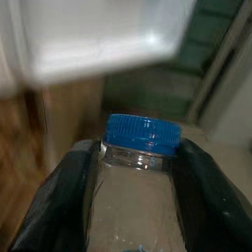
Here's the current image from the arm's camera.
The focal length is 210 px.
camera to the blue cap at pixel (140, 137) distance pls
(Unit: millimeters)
87 millimeters
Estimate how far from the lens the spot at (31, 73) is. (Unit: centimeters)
30.3 centimeters
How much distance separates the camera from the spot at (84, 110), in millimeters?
921 millimeters
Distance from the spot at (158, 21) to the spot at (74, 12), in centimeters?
18.1 centimeters
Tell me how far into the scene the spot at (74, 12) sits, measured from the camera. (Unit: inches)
12.7 inches
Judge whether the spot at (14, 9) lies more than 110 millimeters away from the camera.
Yes
